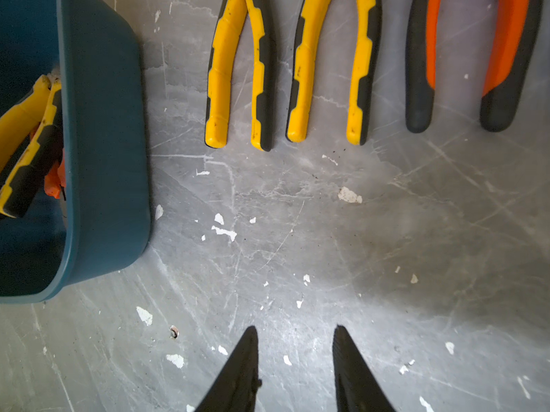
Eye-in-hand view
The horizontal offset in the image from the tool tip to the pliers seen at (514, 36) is 10.1 centimeters right.
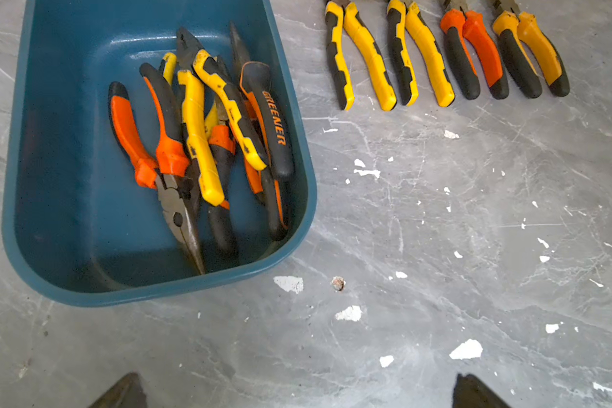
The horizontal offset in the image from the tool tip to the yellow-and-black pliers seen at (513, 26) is 24.4 centimeters right.
